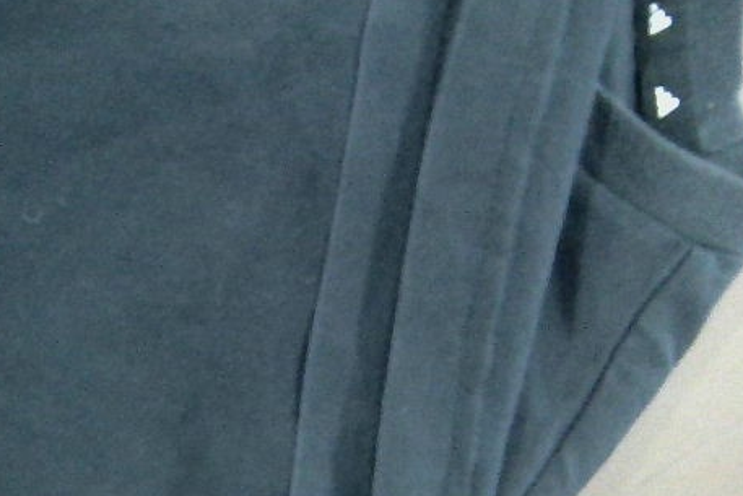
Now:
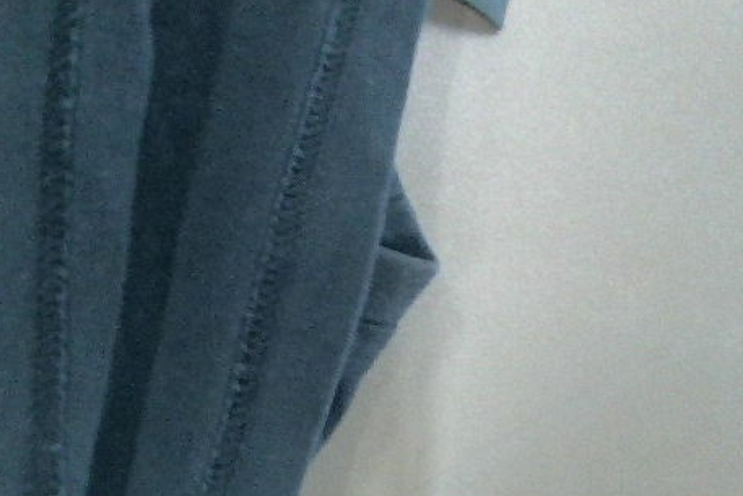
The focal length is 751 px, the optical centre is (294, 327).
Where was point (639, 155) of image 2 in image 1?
out of view
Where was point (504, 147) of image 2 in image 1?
out of view
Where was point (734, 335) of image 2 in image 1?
out of view
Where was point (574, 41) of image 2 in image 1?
out of view
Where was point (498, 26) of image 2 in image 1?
out of view
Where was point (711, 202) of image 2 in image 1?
out of view
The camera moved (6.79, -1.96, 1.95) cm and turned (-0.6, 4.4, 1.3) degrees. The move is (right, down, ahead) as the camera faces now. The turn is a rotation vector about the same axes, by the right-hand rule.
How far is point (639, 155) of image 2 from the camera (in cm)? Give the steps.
In image 1: out of view, so can't triangulate
Depth by eye ≈ 18.0 cm
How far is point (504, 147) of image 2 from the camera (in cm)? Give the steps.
In image 1: out of view, so can't triangulate
Depth by eye ≈ 17.2 cm
